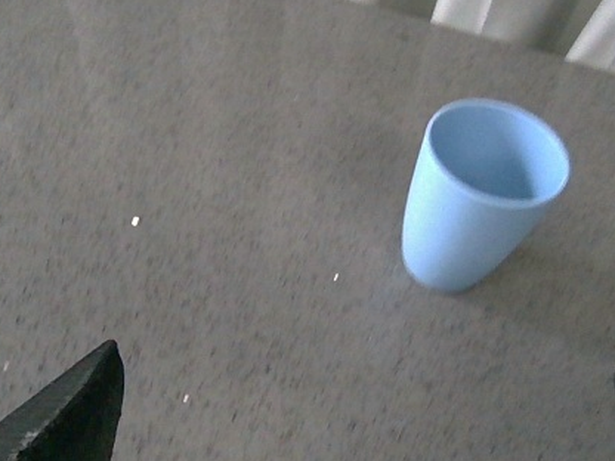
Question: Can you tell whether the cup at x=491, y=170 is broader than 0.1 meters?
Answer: No.

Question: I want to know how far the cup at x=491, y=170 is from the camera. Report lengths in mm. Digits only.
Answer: 360

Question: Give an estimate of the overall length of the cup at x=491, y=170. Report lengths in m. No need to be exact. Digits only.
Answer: 0.12

